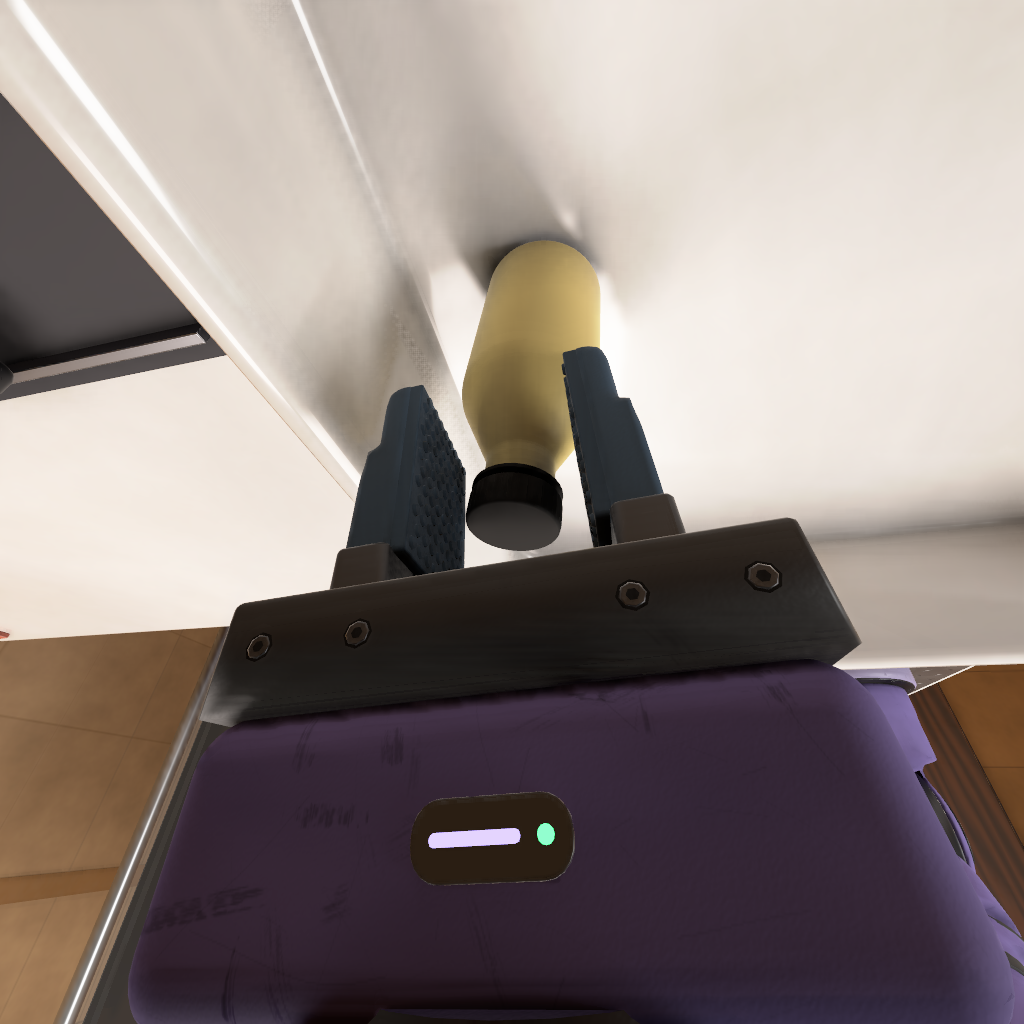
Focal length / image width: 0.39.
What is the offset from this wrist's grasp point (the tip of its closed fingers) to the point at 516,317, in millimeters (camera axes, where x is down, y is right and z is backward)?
(-41, 3, -22)

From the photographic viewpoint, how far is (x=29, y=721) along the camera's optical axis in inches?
60.85

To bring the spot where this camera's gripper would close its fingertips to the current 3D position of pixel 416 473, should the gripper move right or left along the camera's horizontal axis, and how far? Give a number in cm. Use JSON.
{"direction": "left", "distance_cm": 2.1}

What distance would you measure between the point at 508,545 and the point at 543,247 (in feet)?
0.41

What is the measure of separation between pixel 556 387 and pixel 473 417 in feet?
0.10

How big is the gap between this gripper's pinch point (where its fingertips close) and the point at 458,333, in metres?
0.12

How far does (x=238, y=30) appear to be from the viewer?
0.11 m

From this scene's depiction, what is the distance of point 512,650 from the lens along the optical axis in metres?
0.06

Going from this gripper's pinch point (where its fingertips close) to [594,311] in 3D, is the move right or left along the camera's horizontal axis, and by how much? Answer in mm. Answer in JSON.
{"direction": "right", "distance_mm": 34}

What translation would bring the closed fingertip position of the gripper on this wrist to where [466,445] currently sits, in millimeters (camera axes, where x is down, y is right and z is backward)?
(-15, -27, -145)

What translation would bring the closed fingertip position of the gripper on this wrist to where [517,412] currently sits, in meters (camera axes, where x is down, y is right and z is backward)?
(-0.004, 0.003, -0.009)

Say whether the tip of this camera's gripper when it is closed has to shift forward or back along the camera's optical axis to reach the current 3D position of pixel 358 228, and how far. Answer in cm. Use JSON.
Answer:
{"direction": "forward", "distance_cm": 3.2}

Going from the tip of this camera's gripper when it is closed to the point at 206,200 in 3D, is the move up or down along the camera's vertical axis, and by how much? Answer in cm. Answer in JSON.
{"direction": "up", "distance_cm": 4.0}

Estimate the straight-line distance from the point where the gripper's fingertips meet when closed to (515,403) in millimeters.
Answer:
13

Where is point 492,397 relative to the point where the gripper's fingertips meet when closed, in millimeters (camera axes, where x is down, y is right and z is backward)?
(-10, -5, -14)

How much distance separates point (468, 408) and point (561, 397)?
35mm

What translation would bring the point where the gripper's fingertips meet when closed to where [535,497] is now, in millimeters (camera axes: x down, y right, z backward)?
(23, 8, 7)

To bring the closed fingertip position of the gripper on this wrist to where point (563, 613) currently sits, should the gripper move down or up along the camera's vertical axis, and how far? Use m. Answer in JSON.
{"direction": "down", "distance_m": 0.042}

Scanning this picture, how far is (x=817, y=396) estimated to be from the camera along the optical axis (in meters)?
0.25

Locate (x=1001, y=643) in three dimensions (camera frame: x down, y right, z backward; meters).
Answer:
(0.092, 0.342, -0.302)
